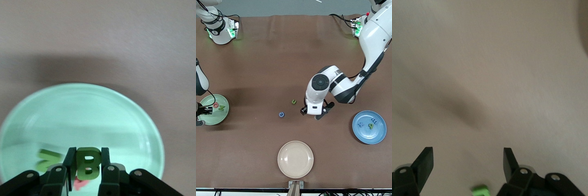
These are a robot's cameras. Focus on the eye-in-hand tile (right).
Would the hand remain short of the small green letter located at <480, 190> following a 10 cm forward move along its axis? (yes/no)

No.

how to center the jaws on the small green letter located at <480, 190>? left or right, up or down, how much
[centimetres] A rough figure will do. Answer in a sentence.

It needs 1 cm to the right and 8 cm down.

